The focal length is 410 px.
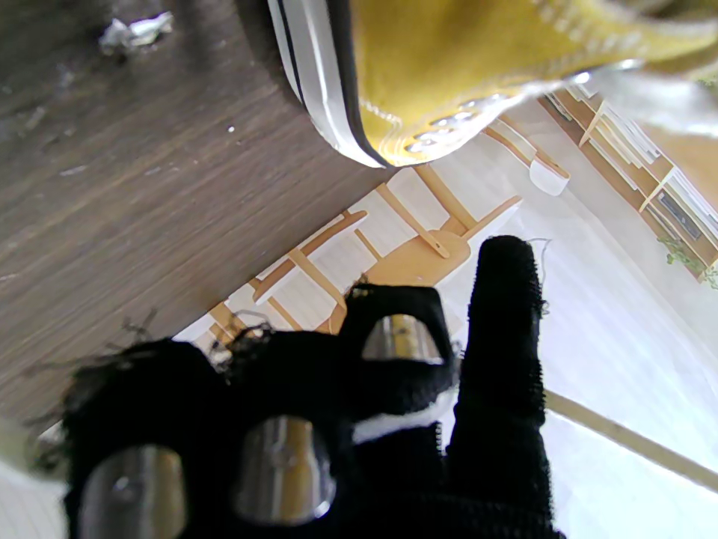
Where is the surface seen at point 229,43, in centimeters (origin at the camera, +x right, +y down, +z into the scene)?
(-3.4, -5.9, 10.5)

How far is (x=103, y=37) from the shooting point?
3.02 inches

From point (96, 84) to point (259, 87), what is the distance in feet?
0.189

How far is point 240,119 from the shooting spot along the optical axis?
0.141 meters

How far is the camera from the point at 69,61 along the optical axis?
7.5cm

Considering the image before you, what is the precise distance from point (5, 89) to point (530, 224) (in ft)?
1.547

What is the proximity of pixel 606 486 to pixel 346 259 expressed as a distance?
351mm

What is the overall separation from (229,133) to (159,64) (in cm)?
5.0

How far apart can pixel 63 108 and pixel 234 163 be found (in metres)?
0.084

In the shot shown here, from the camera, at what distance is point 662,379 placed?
478mm

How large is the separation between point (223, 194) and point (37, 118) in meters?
0.103

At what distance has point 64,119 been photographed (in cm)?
8.6

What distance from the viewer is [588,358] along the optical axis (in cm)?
45.3

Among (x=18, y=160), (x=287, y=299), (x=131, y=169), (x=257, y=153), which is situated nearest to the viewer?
(x=18, y=160)

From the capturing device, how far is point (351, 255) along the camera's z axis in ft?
1.333

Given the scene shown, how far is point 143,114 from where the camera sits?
0.103 meters

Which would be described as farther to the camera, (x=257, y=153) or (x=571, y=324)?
(x=571, y=324)

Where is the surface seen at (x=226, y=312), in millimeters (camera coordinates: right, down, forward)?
(-123, 40, 370)

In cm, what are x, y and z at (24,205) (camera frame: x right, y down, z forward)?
(-8.4, -1.6, 9.7)

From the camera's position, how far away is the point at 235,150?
0.515 feet

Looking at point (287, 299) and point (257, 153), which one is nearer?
point (257, 153)

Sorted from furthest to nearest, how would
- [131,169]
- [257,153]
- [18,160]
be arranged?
[257,153], [131,169], [18,160]

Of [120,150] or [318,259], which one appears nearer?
[120,150]
